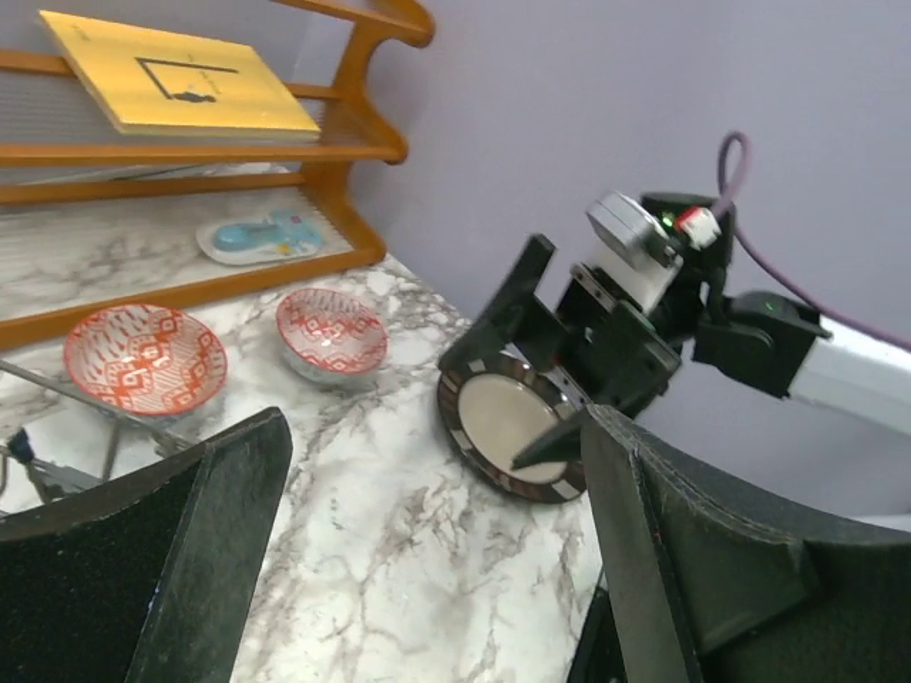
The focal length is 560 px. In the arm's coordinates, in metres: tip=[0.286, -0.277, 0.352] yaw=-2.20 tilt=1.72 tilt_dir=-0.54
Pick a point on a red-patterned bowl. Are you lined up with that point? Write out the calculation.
Red-patterned bowl: pixel (147, 359)
Where the gripper would land if lowered vertically: below the picture
Error right in the picture ≈ -0.133 m
Error up in the picture ≈ 0.271 m
Picture right, in the arm's axes = (cos(yaw), sin(yaw)) = (cos(-2.20), sin(-2.20)) = (-0.589, -0.808)
Picture up, in the arm's axes = (-sin(yaw), cos(yaw)) = (0.808, -0.589)
Move = error right · picture right + error up · picture up = -0.133 · (-0.589, -0.808) + 0.271 · (0.808, -0.589) = (0.297, -0.052) m
Target = tip + move = (0.286, -0.277) + (0.297, -0.052) = (0.583, -0.329) m
Distance to move = √(0.297² + (-0.052)²) = 0.302 m
Lined up (within 0.02 m)? 0.302 ≥ 0.02, so no
